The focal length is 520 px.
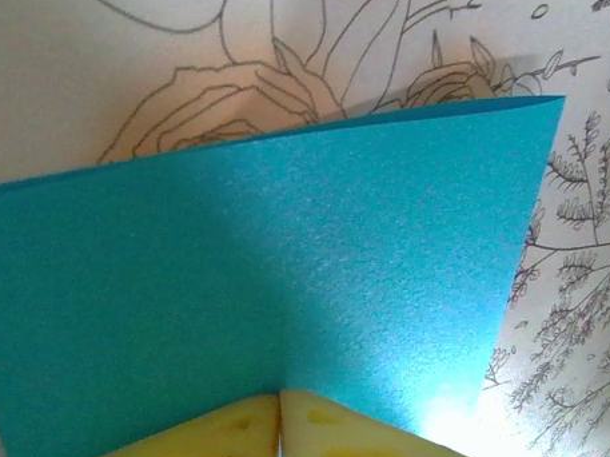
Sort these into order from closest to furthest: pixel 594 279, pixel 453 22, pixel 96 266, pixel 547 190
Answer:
1. pixel 96 266
2. pixel 453 22
3. pixel 547 190
4. pixel 594 279

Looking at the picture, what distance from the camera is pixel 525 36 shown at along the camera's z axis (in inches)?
3.71

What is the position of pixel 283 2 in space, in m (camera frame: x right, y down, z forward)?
(-0.003, -0.028, 0.064)

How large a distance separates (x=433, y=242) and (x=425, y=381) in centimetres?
3.7

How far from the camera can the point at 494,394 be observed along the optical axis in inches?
5.71

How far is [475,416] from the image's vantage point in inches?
5.63

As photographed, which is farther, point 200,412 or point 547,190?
point 547,190

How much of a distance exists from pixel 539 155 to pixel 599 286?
0.259ft

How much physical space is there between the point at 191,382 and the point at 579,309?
0.412 feet

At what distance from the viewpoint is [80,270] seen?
0.060 m

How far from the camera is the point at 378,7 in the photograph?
73 mm

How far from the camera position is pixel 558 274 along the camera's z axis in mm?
139

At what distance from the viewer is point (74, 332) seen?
0.206ft

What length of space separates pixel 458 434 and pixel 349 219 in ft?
0.275

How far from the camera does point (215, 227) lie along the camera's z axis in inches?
2.67

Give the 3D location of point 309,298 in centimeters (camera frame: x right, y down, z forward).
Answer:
(0.1, 1.1, 8.3)

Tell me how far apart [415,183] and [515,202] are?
0.093 ft

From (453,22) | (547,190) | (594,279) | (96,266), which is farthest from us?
(594,279)

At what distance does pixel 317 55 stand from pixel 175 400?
54 millimetres

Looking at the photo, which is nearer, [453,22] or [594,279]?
[453,22]

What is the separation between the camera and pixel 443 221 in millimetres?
92

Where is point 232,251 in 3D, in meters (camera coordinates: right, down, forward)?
(-0.010, 0.003, 0.071)
